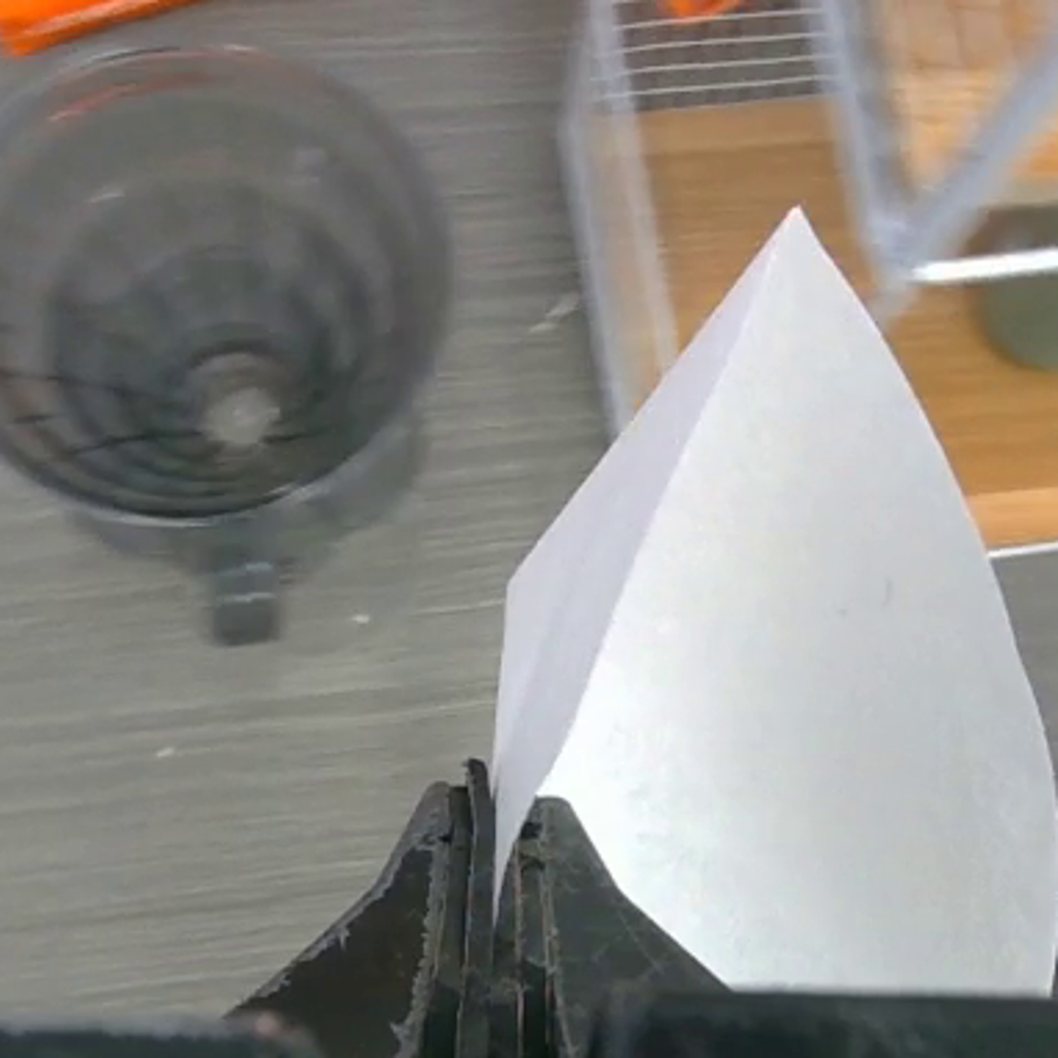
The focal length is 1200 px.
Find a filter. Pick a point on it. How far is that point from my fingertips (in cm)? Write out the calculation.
Where the fingertips would meet: at (497, 815), depth ≈ 14.9 cm
Filter: at (184, 236), depth ≈ 27.5 cm
Forward = object depth − fingertip depth = 27.5 − 14.9 = 12.6 cm
Right of the fingertips ≈ -7.5 cm
Down from the fingertips ≈ -11.8 cm
Straight-line distance = √(forward² + right² + down²) = √(12.6² + (-7.5)² + (-11.8)²) = 18.8 cm
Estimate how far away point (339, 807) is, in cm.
42.8
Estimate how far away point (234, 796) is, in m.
0.425
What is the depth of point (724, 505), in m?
0.151
